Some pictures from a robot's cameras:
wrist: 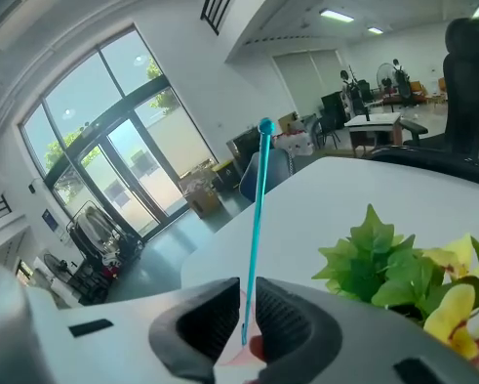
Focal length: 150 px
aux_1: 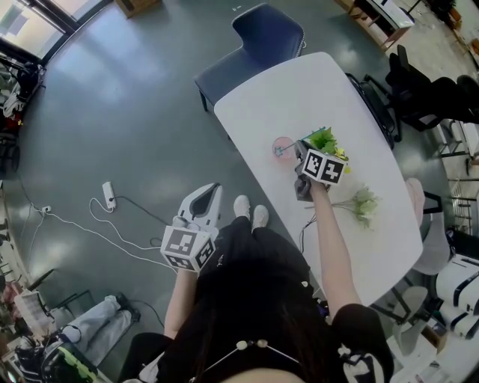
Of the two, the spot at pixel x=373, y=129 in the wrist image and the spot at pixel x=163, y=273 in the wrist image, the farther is the spot at pixel x=163, y=273 in the wrist image.
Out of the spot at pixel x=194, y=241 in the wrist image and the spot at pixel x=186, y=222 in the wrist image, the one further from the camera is the spot at pixel x=186, y=222 in the wrist image.
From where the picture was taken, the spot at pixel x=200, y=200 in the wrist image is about 2.4 m away.
